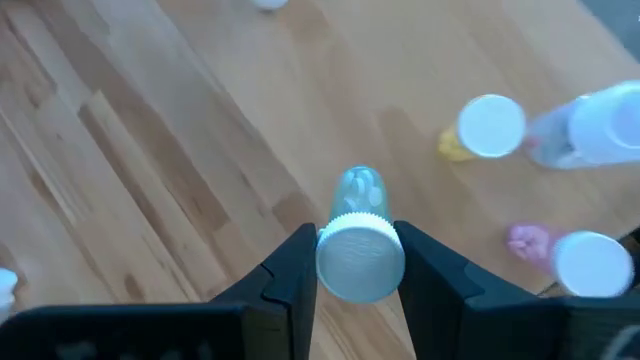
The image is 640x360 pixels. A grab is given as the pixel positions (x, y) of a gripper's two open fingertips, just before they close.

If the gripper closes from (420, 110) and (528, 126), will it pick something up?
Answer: Yes

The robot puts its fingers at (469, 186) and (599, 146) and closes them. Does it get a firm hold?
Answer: No

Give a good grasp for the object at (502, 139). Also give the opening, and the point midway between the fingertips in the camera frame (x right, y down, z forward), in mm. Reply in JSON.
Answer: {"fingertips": [[449, 93], [491, 179]], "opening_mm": 48, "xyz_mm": [72, -22, 162]}

